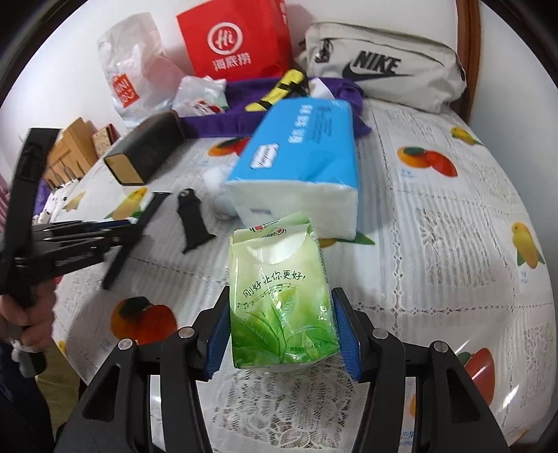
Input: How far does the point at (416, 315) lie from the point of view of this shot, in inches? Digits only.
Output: 4.6
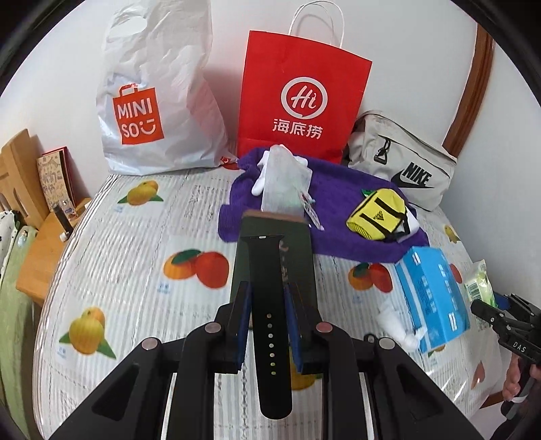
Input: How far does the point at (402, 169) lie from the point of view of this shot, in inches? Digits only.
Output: 15.5
